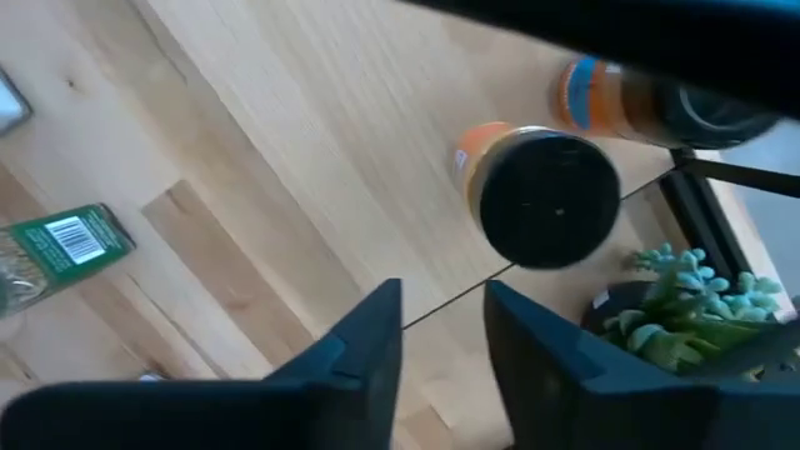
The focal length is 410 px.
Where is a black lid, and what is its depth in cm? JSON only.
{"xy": [551, 186], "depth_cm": 12.3}
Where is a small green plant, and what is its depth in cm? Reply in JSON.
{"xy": [693, 319], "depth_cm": 21.4}
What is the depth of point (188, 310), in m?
0.31
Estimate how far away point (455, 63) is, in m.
0.22
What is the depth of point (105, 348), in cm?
32.4
